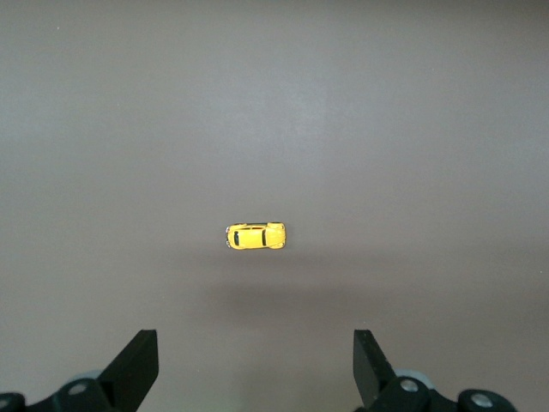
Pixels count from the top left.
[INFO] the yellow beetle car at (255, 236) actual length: 10.7 cm.
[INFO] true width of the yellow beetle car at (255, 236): 4.3 cm.
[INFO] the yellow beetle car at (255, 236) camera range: 59.2 cm.
